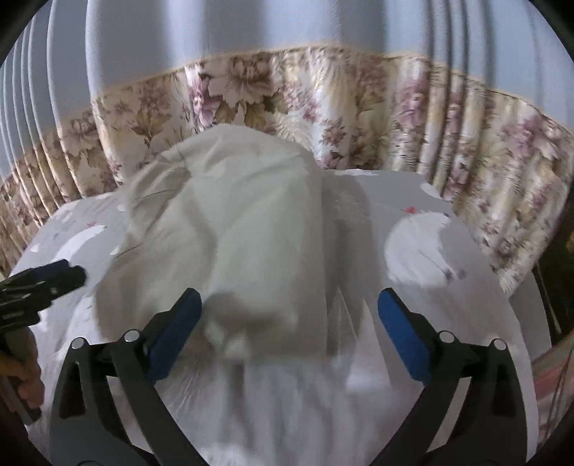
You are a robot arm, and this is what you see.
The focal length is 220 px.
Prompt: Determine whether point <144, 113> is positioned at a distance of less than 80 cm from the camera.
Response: Yep

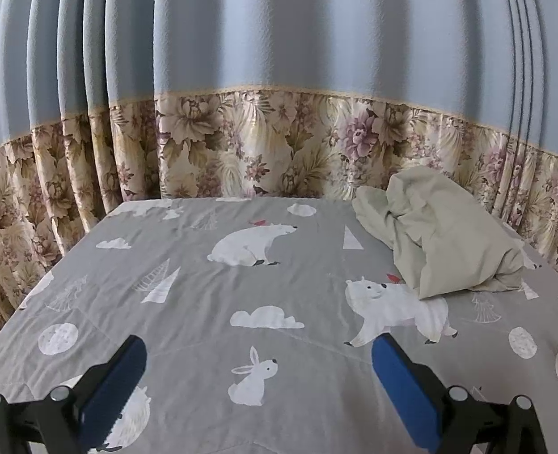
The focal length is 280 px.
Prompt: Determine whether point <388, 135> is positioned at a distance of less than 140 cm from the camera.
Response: Yep

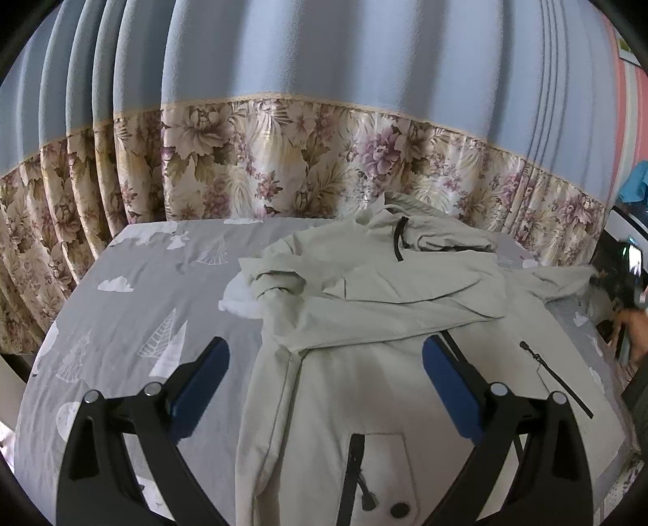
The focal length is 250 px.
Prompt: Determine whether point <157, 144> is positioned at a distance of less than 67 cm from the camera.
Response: Yep

